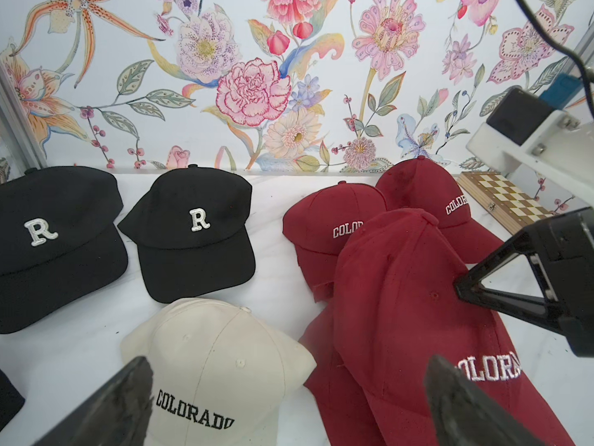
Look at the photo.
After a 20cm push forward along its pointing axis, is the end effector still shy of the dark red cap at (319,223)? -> yes
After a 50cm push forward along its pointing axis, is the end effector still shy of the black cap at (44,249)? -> no
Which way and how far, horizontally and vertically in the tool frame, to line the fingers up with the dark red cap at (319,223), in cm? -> The gripper should go 4.9cm to the right and 13.1cm down.
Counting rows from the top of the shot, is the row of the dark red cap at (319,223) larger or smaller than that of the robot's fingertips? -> The row number is smaller for the dark red cap at (319,223).
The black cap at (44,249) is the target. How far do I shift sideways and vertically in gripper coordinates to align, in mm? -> The alignment correction needed for the black cap at (44,249) in the gripper's own frame is 325mm to the left and 116mm down.
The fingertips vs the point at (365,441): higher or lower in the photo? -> In the photo, the fingertips appear higher than the point at (365,441).
